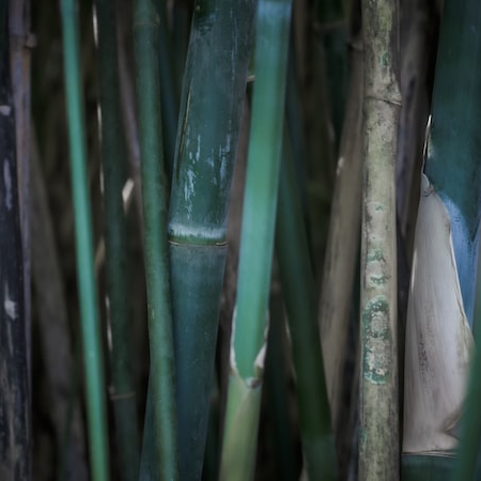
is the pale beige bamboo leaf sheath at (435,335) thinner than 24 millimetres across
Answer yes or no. No
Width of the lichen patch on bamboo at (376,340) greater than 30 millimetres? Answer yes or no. No
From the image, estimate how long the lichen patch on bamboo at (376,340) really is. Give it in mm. 66
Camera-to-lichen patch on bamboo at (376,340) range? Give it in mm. 952
